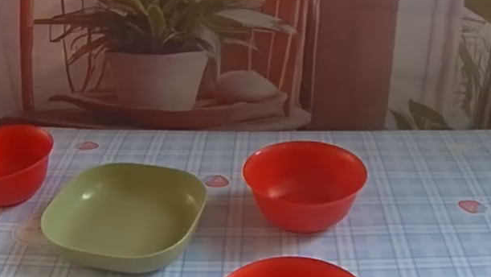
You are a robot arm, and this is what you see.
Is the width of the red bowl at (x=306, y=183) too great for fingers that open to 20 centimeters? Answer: No
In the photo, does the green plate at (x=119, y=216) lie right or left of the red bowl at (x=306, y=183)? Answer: Left
